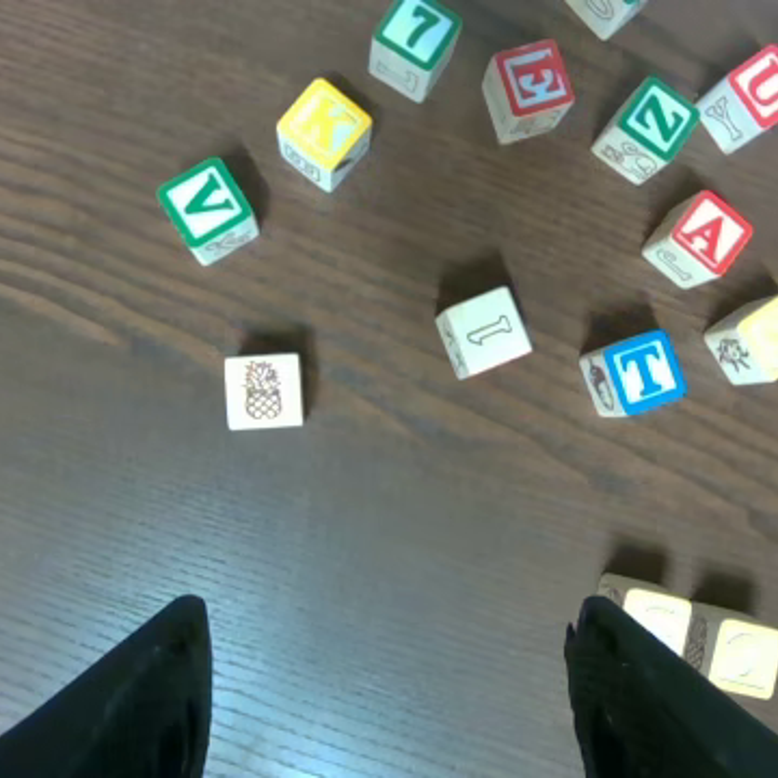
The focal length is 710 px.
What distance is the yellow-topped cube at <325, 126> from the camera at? 29.6 cm.
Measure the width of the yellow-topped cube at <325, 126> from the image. 3.4 cm.
